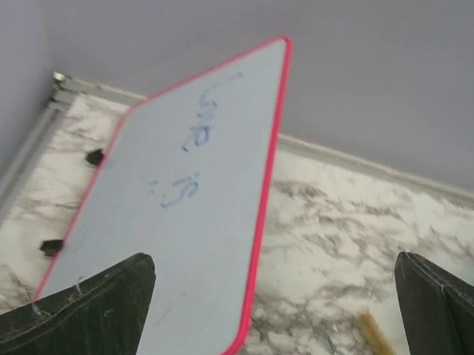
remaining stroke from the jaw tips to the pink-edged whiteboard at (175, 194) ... 21.8cm.
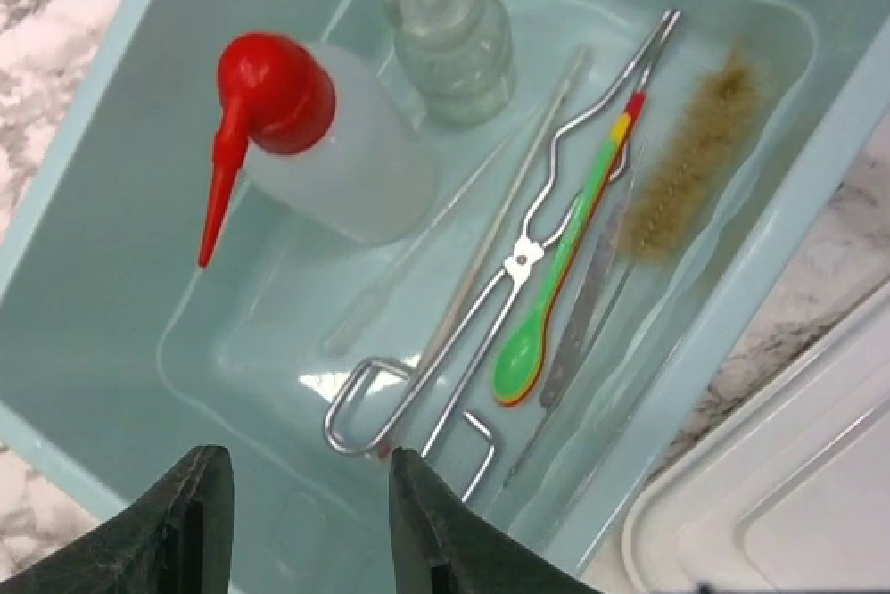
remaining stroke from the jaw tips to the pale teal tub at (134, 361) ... 14.0cm.
